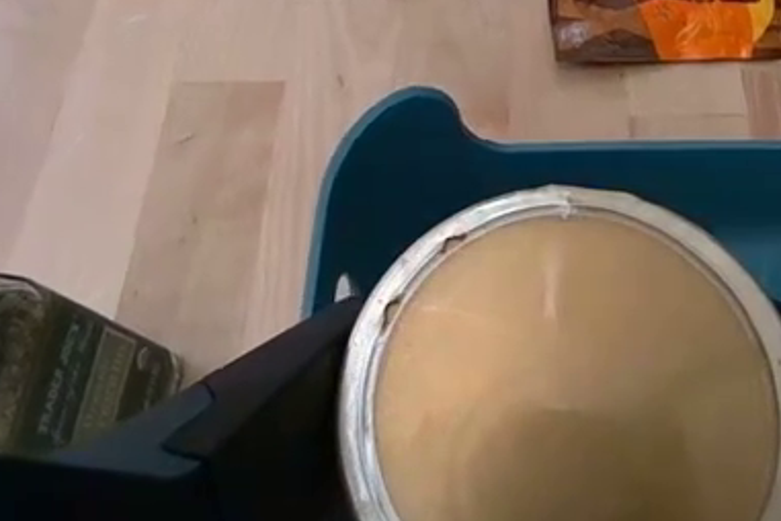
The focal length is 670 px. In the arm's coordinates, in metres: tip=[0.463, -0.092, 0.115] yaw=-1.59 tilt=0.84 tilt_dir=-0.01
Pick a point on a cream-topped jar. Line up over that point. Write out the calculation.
Cream-topped jar: pixel (572, 392)
Where the gripper would land: (552, 335)
Error right in the picture ≈ 0.000 m
Error up in the picture ≈ -0.015 m
Picture right, in the arm's axes = (cos(yaw), sin(yaw)) = (cos(-1.59), sin(-1.59)) = (-0.019, -1.000)
Picture up, in the arm's axes = (-sin(yaw), cos(yaw)) = (1.000, -0.019)
Move = error right × picture right + error up × picture up = 0.000 × (-0.019, -1.000) + (-0.015) × (1.000, -0.019) = (-0.015, 0.000) m
Target = tip + move = (0.463, -0.092) + (-0.015, 0.000) = (0.448, -0.092) m
Distance to move = √((-0.015)² + 0.000²) = 0.015 m
Lined up to begin with (within 0.02 m)? 0.015 < 0.02, so yes
